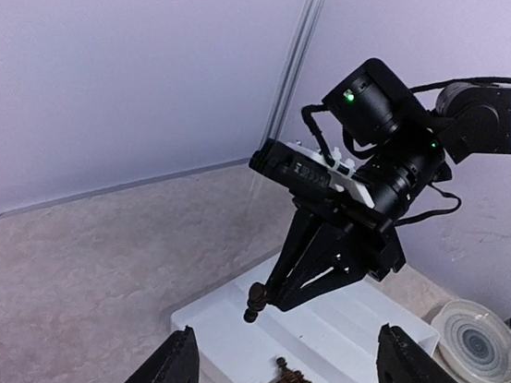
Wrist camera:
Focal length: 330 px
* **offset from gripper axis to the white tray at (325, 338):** right by 5.6 centimeters, then down by 27.0 centimeters
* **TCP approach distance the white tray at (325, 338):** 20.4 centimeters
